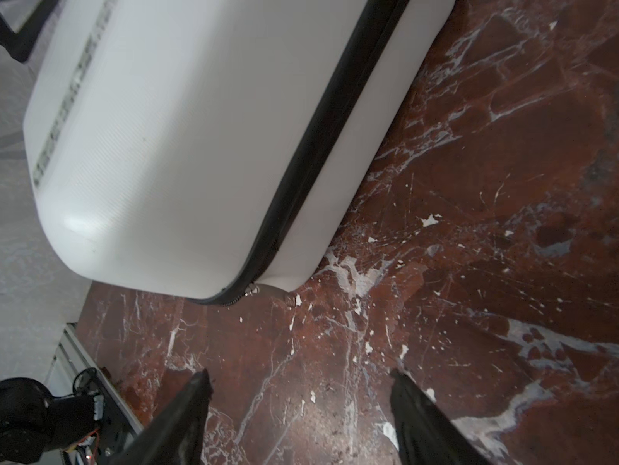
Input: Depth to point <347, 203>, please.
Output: 10.2 inches, roughly.
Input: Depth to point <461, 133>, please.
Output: 9.1 inches, roughly.
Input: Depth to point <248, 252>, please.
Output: 6.4 inches, roughly.
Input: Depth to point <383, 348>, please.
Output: 8.5 inches, roughly.
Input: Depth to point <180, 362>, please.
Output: 13.6 inches, roughly.
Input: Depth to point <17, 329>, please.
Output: 21.7 inches, roughly.
